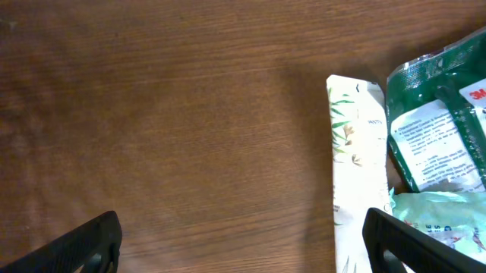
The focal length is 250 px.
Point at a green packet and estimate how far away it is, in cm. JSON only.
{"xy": [436, 95], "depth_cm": 22.3}
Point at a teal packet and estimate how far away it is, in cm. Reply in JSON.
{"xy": [446, 214], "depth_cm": 20.0}
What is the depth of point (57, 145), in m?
0.241
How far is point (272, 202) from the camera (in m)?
0.235
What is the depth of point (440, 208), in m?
0.205
